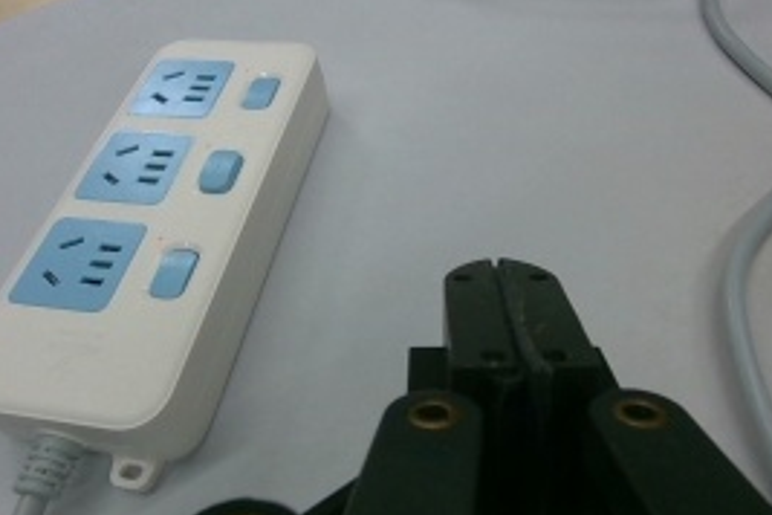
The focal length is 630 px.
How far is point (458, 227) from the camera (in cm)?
23.4
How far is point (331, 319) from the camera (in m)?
0.214
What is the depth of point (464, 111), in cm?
26.9
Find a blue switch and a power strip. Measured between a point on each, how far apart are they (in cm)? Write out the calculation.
Blue switch: at (177, 261), depth ≈ 19.6 cm
Power strip: at (93, 363), depth ≈ 17.9 cm
Gap across the image ≈ 3.4 cm
Depth gap = 19.6 - 17.9 = 1.7 cm
Straight-line distance = √(gap across the image² + depth gap²) = √(3.4² + 1.7²) = 3.8 cm
